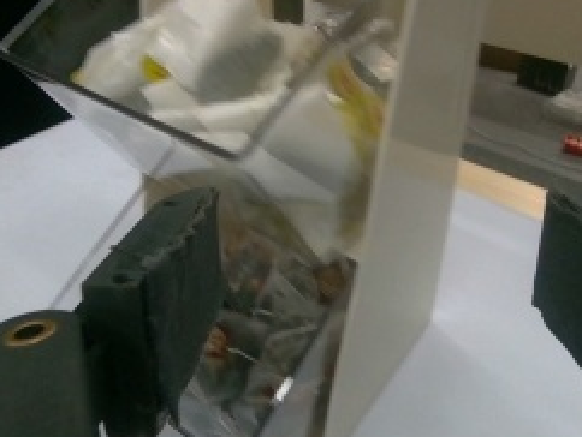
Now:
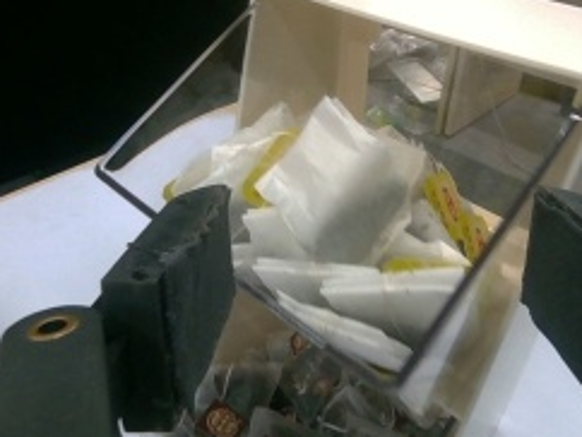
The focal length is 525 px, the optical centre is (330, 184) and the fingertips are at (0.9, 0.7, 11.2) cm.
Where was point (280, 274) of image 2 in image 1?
[170, 117]
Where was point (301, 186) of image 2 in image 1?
[181, 38]
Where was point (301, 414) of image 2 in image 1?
[238, 308]
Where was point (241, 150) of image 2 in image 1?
[137, 31]
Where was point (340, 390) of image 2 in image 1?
[269, 280]
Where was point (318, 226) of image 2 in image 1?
[198, 69]
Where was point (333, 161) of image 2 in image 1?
[205, 10]
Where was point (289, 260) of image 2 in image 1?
[179, 108]
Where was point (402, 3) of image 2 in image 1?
out of view
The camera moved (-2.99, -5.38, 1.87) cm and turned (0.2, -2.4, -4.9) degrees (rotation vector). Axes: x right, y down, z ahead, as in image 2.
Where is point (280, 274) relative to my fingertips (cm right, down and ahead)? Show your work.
Match in image 1: (170, 117)
Lens distortion: small
Corrected for the turn = (170, 117) rotated by (-0.2, 2.4, 4.9) degrees = (200, 107)
Parallax in y = 107 - 274 = -167 px
Pixels from centre = 107 - 184 = -77 px
Depth = (focal length * move down - pixels from centre * move ahead) / parallax = (525 * (-5.38) - (-77) * 1.87) / (-167) = (-2824.5 - (-143.99)) / (-167) = -2680.51 / (-167) = 16.1 cm
Right of the camera = (x - centre x) * depth / focal length = (280 - 330) * 16.1 / 525 = -1.5 cm
Down from the camera = (y - centre y) * depth / focal length = (274 - 184) * 16.1 / 525 = 2.8 cm
Offset = (right, down, depth) - fingertips = (-1.5, 2.8, 16.1) - (0.9, 0.7, 11.2) = (-2.4, 2.1, 4.9) cm
Between the fingers? no
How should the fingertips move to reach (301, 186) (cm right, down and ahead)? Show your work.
Match in image 1: (181, 38)
Lens distortion: small
Corrected for the turn = (181, 38) rotated by (-0.2, 2.4, 4.9) degrees = (217, 30)
Parallax in y = 30 - 186 = -156 px
Pixels from centre = 30 - 184 = -154 px
Depth = (focal length * move down - pixels from centre * move ahead) / parallax = (525 * (-5.38) - (-154) * 1.87) / (-156) = (-2824.5 - (-287.98)) / (-156) = -2536.52 / (-156) = 16.3 cm
Right of the camera = (x - centre x) * depth / focal length = (301 - 330) * 16.3 / 525 = -0.9 cm
Down from the camera = (y - centre y) * depth / focal length = (186 - 184) * 16.3 / 525 = 0.1 cm
Offset = (right, down, depth) - fingertips = (-0.9, 0.1, 16.3) - (0.9, 0.7, 11.2) = (-1.8, -0.6, 5.1) cm
Between the fingers? no
